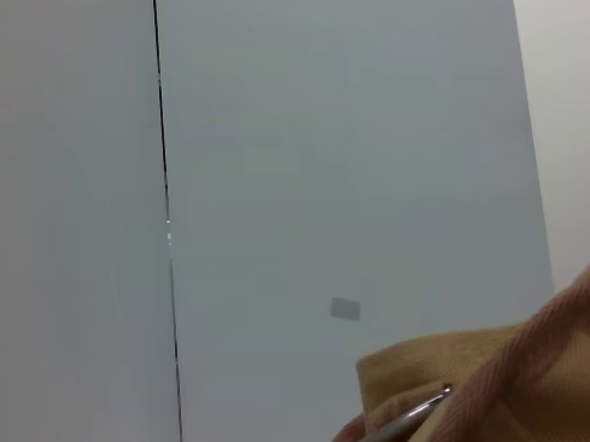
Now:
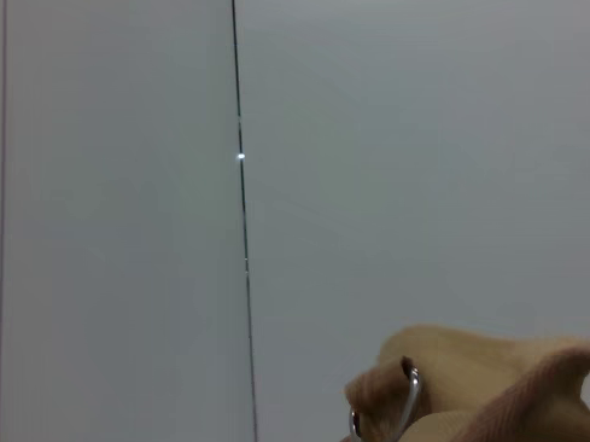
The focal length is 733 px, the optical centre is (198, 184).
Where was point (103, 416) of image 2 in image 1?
[18, 383]
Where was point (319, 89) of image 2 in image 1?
[239, 45]
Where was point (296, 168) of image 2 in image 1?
[217, 125]
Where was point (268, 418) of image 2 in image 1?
[192, 375]
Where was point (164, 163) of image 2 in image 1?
[80, 122]
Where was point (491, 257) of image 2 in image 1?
[407, 210]
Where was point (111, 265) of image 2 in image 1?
[24, 228]
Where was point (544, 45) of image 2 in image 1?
out of view
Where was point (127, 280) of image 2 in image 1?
[42, 244]
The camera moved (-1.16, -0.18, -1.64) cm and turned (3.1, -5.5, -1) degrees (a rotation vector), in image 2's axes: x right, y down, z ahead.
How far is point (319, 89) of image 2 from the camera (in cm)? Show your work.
In image 1: (239, 45)
Lens distortion: small
Corrected for the turn = (239, 45) rotated by (-3.1, 5.5, 1) degrees = (312, 86)
Parallax in x = 312 - 319 = -7 px, too small to triangulate
Depth ~ 89.4 cm
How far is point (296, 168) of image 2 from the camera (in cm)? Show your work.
In image 1: (217, 125)
Lens distortion: small
Corrected for the turn = (217, 125) rotated by (-3.1, 5.5, 1) degrees = (288, 165)
Parallax in x = 288 - 296 = -8 px, too small to triangulate
Depth ~ 88.9 cm
